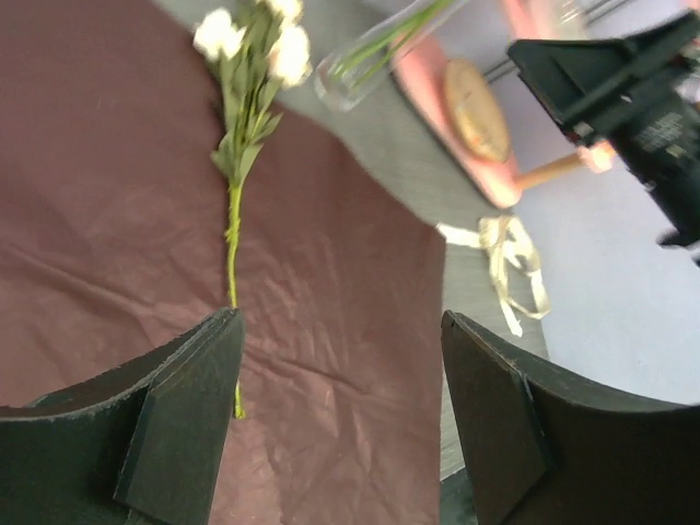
Question: Measure how far pixel (x=34, y=238) and pixel (x=374, y=315) are from each other. (Unit: meters)
Answer: 0.327 m

Question: Which is farther out, pixel (x=101, y=96) or pixel (x=54, y=317)?
Answer: Pixel (x=101, y=96)

Question: Check: pixel (x=384, y=295) nearer than 0.29 m to camera?
Answer: No

Question: Less than 0.058 m between the lens and pixel (x=454, y=354)?
Answer: No

Question: Depth reading at pixel (x=34, y=238) (meters)?
Answer: 0.278 m

Question: Which is farther away in this picture, pixel (x=111, y=263) or pixel (x=374, y=315)?
Answer: Pixel (x=374, y=315)

